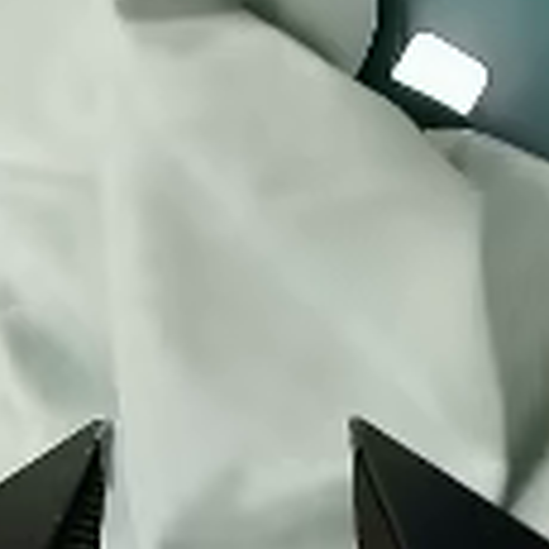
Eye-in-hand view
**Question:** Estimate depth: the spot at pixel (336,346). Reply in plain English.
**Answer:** The camera is separated from the spot at pixel (336,346) by 11.1 in.

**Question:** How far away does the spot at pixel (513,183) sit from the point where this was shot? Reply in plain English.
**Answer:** The spot at pixel (513,183) has a depth from the camera of 11.4 in.

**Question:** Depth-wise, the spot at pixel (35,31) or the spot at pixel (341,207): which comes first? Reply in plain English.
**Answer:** Of the spot at pixel (35,31) and the spot at pixel (341,207), the lower depth value goes to the spot at pixel (341,207).

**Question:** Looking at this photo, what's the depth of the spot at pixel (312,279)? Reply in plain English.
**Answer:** The spot at pixel (312,279) lies at roughly 11.1 in from the camera.

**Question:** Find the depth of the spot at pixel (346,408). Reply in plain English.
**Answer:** The spot at pixel (346,408) has a depth from the camera of 11.2 in.

